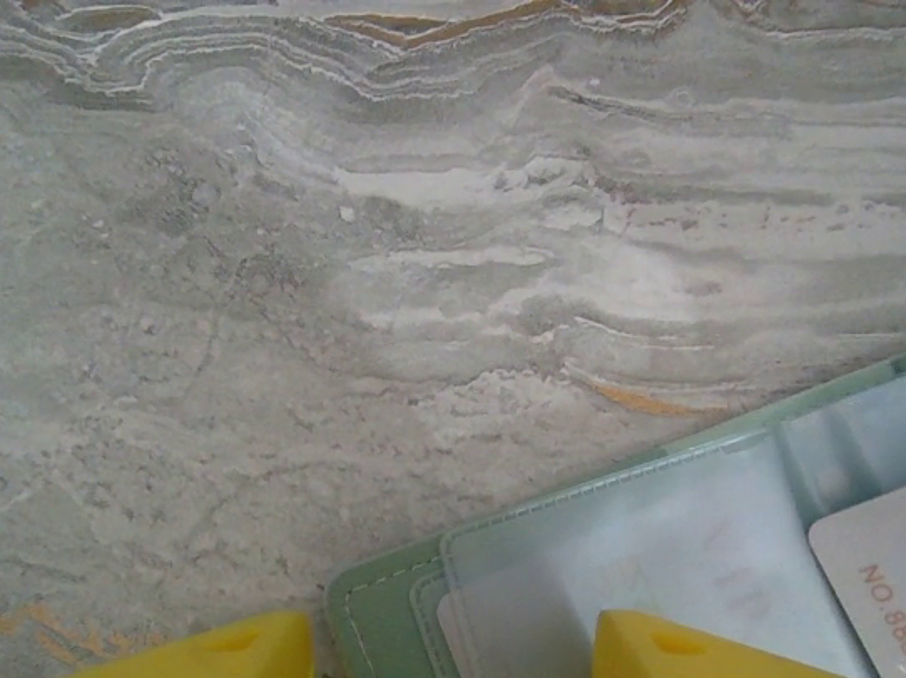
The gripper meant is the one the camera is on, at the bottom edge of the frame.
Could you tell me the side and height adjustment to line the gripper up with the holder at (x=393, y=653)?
Left: 0.008 metres, down: 0.002 metres
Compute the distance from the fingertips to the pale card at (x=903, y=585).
Roughly 0.069 metres
